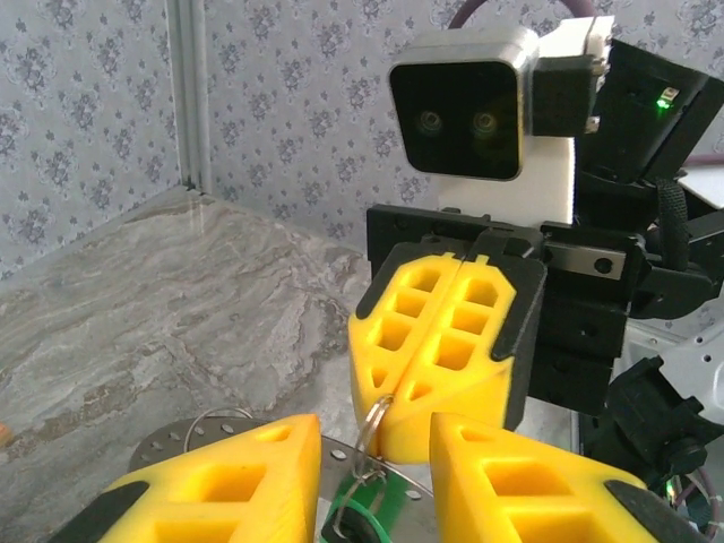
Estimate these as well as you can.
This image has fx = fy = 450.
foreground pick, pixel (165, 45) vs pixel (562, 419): Pixel (562, 419).
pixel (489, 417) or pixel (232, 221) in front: Pixel (489, 417).
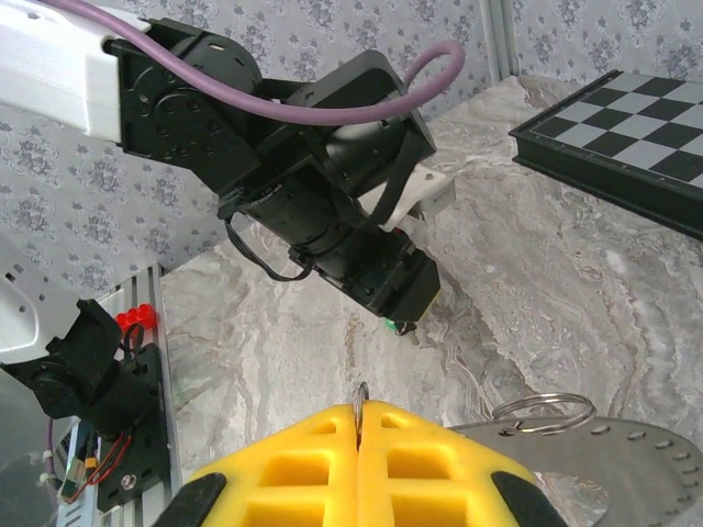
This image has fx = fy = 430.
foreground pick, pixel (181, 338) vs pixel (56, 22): Pixel (56, 22).
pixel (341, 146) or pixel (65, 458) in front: Pixel (341, 146).
